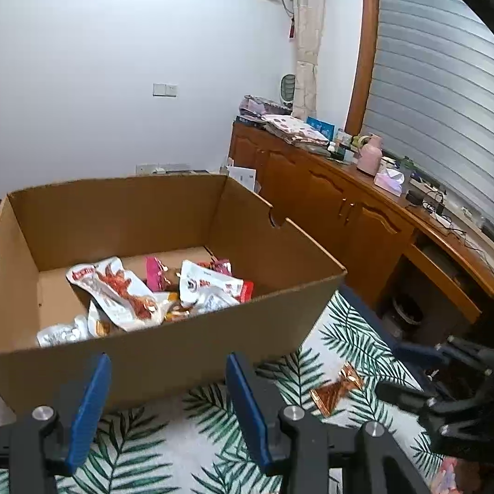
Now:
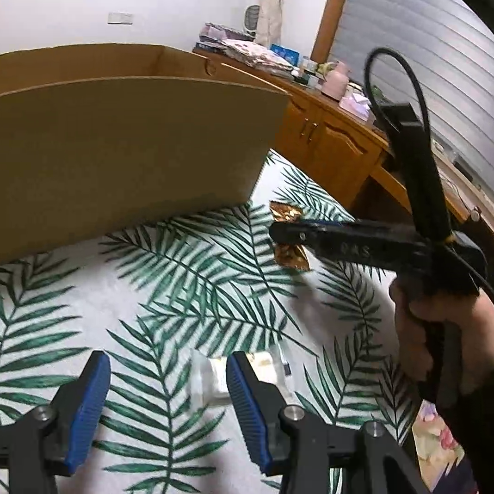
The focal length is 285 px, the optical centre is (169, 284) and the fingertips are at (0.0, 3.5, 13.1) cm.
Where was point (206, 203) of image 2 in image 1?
[266, 357]
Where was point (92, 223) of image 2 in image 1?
[177, 386]
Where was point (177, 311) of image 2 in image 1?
[241, 458]
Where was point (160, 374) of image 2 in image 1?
out of view
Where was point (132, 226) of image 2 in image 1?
[208, 384]
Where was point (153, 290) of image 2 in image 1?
[225, 443]
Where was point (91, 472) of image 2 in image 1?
out of view
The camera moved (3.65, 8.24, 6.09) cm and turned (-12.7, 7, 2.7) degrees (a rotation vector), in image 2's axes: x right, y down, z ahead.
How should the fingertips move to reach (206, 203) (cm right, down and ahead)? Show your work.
Same point in image 1: (266, 357)
Lens distortion: too large to triangulate
Estimated depth ~ 24.3 cm
Right of the camera ~ 3.3 cm
Down from the camera ~ -7.2 cm
Offset = (right, down, depth) - fingertips = (3.3, -7.2, 24.3) - (0.0, 3.5, 13.1) = (3.3, -10.7, 11.2) cm
If I closed now, would that point be between the fingertips? no
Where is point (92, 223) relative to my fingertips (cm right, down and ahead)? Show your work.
Same point in image 1: (177, 386)
Lens distortion: too large to triangulate
Estimated depth ~ 19.9 cm
Right of the camera ~ -5.6 cm
Down from the camera ~ -4.4 cm
Offset = (right, down, depth) - fingertips = (-5.6, -4.4, 19.9) - (0.0, 3.5, 13.1) = (-5.6, -7.9, 6.8) cm
If I closed now, would that point be between the fingertips? no
